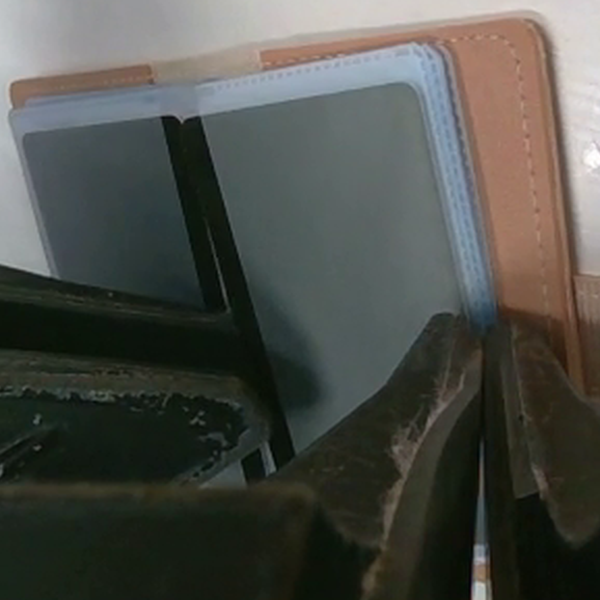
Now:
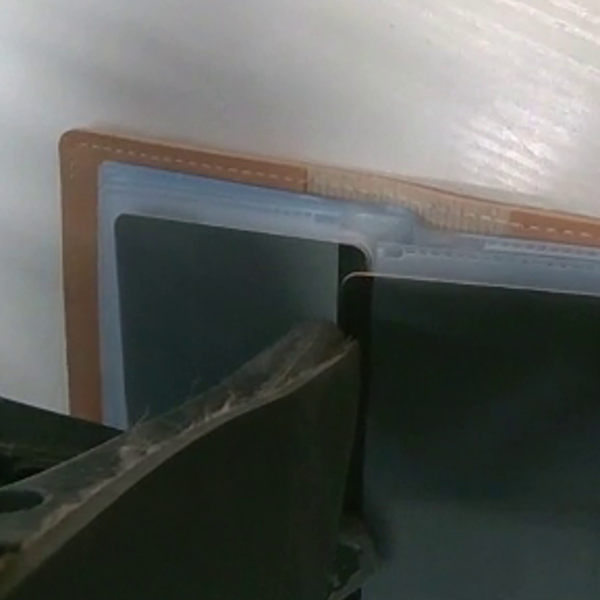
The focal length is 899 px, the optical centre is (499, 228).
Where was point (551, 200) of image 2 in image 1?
[304, 30]
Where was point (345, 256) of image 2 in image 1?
[167, 124]
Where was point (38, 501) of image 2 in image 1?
on the gripper
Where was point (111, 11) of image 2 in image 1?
out of view
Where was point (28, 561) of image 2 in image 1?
on the gripper
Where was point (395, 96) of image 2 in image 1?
out of view
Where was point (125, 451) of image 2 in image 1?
on the gripper
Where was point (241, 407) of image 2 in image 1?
on the gripper
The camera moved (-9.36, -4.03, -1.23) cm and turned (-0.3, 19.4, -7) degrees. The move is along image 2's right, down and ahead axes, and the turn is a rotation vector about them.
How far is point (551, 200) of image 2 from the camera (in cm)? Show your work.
In image 1: (304, 30)
Lens distortion: small
Corrected for the turn = (304, 30) rotated by (0.3, -19.4, 7) degrees = (-23, -49)
Shift in x = -23 − 551 = -574 px
Pixels from centre = -23 − 499 = -522 px
Depth = (focal length × move right − pixels from centre × move ahead) / shift = (899 × (-9.36) − (-522) × (-1.23)) / (-574) = (-8414.64 − 642.06) / (-574) = -9056.7 / (-574) = 15.8 cm
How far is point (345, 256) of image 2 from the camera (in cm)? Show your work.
In image 1: (167, 124)
Lens distortion: small
Corrected for the turn = (167, 124) rotated by (0.3, -19.4, 7) degrees = (-225, 27)
Shift in x = -225 − 345 = -570 px
Pixels from centre = -225 − 499 = -724 px
Depth = (focal length × move right − pixels from centre × move ahead) / shift = (899 × (-9.36) − (-724) × (-1.23)) / (-570) = (-8414.64 − 890.52) / (-570) = -9305.16 / (-570) = 16.3 cm
